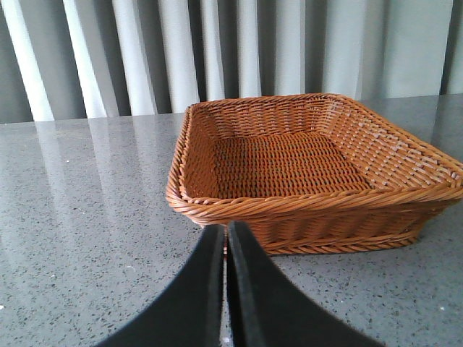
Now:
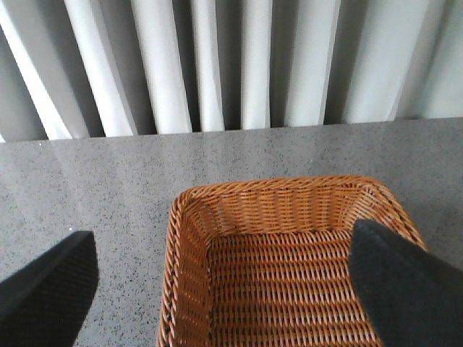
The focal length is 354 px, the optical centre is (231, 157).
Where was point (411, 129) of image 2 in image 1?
[374, 101]
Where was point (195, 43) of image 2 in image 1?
[203, 36]
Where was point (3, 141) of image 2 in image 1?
[52, 119]
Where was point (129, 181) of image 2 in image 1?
[151, 129]
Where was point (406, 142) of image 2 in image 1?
[369, 106]
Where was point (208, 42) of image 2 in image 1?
[213, 33]
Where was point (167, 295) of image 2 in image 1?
[182, 132]
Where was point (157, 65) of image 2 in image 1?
[175, 52]
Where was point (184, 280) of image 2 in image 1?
[194, 135]
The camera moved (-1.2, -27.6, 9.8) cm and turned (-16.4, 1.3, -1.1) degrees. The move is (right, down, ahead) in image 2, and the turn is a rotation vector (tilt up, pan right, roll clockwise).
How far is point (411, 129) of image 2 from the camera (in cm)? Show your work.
In image 1: (374, 101)
Lens distortion: small
Without the rotation = (374, 101) rotated by (16.4, -1.3, 1.1) degrees = (379, -7)
Shift in y = -7 - 129 = -136 px
Pixels from centre = -7 - 157 = -164 px
Depth = (focal length × move down - pixels from centre × move ahead) / shift = (354 × (-27.6) - (-164) × 9.8) / (-136) = (-9770.4 - (-1607.2)) / (-136) = -8163.2 / (-136) = 60.0 cm
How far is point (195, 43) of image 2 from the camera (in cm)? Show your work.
In image 1: (203, 36)
Lens distortion: small
Without the rotation = (203, 36) rotated by (16.4, -1.3, 1.1) degrees = (194, -95)
Shift in y = -95 - 43 = -138 px
Pixels from centre = -95 - 157 = -252 px
Depth = (focal length × move down - pixels from centre × move ahead) / shift = (354 × (-27.6) - (-252) × 9.8) / (-138) = (-9770.4 - (-2469.6)) / (-138) = -7300.8 / (-138) = 52.9 cm
